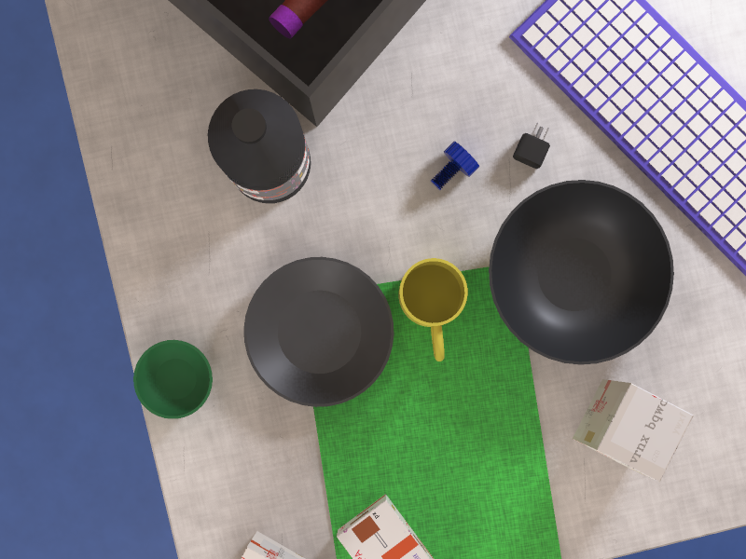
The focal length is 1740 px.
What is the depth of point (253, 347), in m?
1.830
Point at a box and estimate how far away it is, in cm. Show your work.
Position in the image: (633, 428)
Opposite edges: (615, 461), (649, 393)
Apparent size = sqrt((649 - 615)**2 + (461 - 393)**2) = 76 px
Actual size ~ 7.1 cm
Distance = focal length * actual size / apparent size = 1740 * 7.1 / 76 = 162.6 cm
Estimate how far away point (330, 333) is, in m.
1.847
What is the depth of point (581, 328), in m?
1.840
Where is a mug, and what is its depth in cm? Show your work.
Position in the image: (433, 297)
Opposite edges: (398, 293), (456, 316)
Apparent size = sqrt((456 - 398)**2 + (316 - 293)**2) = 62 px
Actual size ~ 6.6 cm
Distance = focal length * actual size / apparent size = 1740 * 6.6 / 62 = 185.2 cm
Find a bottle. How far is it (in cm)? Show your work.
Position in the image: (260, 145)
Opposite edges: (227, 174), (297, 116)
Apparent size = sqrt((297 - 227)**2 + (174 - 116)**2) = 91 px
Actual size ~ 8.5 cm
Distance = focal length * actual size / apparent size = 1740 * 8.5 / 91 = 162.5 cm
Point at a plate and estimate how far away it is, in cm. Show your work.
Position in the image: (318, 332)
Opposite edges: (244, 332), (393, 332)
Apparent size = 393 - 244 = 149 px
Actual size ~ 15.5 cm
Distance = focal length * actual size / apparent size = 1740 * 15.5 / 149 = 181.0 cm
